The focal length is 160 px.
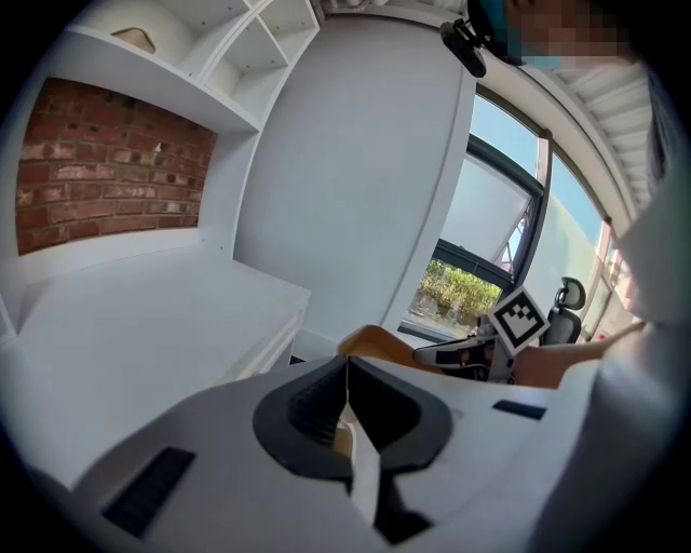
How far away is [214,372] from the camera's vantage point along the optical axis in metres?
0.190

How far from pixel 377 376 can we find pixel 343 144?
966 millimetres

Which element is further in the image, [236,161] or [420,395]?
[236,161]

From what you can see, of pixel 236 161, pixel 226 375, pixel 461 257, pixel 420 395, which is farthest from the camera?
pixel 461 257

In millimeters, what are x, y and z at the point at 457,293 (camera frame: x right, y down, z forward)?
(918, 151, 1179)

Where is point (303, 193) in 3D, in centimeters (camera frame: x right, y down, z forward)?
(-21.9, -43.2, 80.3)

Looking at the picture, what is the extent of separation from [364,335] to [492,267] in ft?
3.975

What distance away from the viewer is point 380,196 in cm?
75.9

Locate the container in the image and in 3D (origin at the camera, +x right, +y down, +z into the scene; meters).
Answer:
(376, 344), at (0.056, 0.124, 0.277)

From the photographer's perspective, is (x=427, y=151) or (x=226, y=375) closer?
(x=226, y=375)

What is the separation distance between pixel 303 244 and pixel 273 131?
28.57 inches

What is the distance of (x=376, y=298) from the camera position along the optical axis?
887 mm

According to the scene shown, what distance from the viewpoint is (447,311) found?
1237 millimetres

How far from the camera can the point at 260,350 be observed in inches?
12.00

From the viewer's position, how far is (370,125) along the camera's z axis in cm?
66.4

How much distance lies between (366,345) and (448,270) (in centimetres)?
117.8

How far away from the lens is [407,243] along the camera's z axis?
0.801m

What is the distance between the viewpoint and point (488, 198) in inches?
38.15
